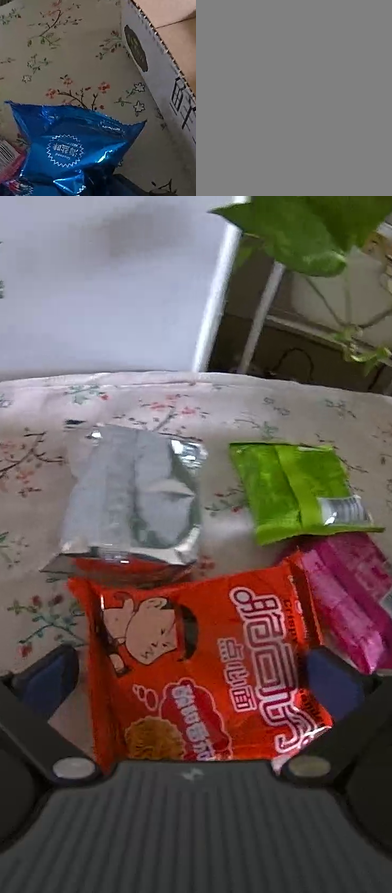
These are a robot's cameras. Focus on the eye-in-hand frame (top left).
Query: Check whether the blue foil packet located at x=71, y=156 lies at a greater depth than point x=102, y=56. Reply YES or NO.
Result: NO
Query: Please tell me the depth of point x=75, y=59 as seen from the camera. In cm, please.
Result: around 24.5 cm
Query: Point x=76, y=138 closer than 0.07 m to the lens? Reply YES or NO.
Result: NO
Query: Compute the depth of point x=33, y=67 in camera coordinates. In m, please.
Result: around 0.246 m
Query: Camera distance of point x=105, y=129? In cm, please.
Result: around 16.0 cm
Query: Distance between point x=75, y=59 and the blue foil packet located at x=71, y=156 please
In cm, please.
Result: around 12.4 cm
